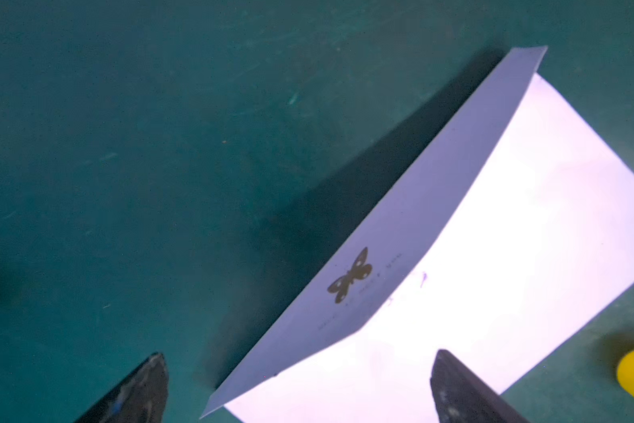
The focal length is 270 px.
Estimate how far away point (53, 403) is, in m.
0.18
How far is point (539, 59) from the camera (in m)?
0.10
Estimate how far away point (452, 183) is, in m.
0.10
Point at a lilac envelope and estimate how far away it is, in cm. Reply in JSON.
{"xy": [523, 233], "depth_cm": 12.7}
